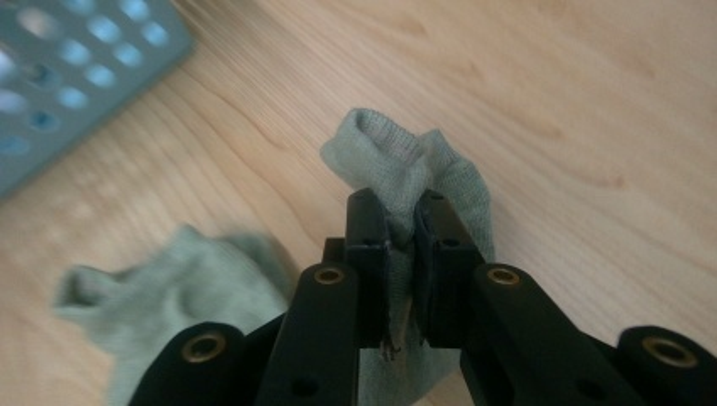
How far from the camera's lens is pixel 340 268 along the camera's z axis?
0.08 m

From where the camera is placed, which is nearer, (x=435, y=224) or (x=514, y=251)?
(x=435, y=224)

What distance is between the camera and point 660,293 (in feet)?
0.48

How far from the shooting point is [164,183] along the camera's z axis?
167mm

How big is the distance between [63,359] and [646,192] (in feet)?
0.84

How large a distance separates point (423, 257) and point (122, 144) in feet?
0.53

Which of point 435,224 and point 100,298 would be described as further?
point 100,298

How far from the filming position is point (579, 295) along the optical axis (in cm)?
14.8

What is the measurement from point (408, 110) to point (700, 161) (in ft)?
0.44

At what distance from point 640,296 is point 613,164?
0.06 metres

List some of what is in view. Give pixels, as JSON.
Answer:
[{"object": "green sock", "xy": [428, 173]}]

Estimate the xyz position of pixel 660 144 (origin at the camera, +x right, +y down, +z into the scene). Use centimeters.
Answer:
(13.9, -2.7, 16.7)

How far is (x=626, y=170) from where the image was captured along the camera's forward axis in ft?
0.54

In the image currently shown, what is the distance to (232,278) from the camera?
118mm

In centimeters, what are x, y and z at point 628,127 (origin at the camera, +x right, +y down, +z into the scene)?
(12.7, -3.6, 17.0)

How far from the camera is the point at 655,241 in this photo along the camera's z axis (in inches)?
6.06

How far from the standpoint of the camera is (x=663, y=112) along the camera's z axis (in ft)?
0.56

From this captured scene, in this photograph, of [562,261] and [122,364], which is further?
[562,261]
